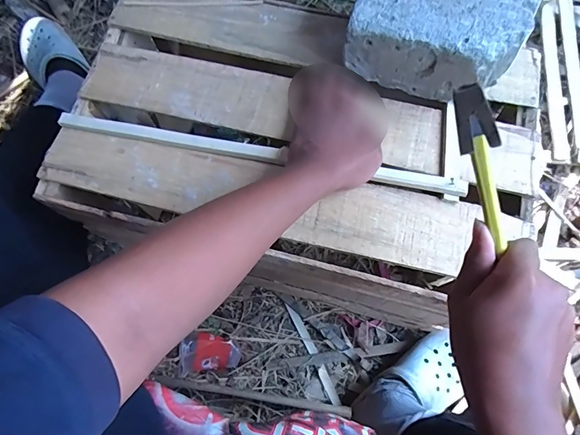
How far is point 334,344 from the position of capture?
2.455ft

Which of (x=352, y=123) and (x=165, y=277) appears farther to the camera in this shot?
(x=352, y=123)

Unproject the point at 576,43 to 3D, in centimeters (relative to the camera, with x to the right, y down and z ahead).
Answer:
(59.4, -36.2, 82.3)

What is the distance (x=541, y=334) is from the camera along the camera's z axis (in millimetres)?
271

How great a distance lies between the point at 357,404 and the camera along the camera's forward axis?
2.311 feet

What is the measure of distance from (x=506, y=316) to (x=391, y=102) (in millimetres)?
324

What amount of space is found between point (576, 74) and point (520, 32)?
0.553m

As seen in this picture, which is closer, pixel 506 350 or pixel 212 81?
pixel 506 350

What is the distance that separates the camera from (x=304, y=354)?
0.764 m

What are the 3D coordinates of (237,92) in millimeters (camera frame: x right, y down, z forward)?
(-68, -161, 513)

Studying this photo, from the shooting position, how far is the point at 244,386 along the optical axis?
754 millimetres

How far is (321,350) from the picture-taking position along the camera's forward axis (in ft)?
2.503

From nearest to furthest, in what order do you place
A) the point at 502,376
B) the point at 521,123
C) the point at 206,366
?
the point at 502,376, the point at 521,123, the point at 206,366

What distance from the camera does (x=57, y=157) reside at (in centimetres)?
48.9

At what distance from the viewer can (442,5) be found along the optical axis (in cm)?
43.3

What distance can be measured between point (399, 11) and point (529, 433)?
410 mm

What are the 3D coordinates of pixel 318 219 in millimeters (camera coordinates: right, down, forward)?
(34, 2, 466)

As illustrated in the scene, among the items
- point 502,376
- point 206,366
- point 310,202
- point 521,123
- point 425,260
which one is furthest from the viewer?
point 206,366

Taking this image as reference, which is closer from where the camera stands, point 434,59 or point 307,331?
point 434,59

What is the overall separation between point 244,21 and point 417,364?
1.994 ft

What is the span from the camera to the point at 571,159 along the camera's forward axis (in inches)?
31.44

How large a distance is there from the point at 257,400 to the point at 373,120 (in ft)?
1.803

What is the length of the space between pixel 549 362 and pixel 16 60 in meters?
1.078
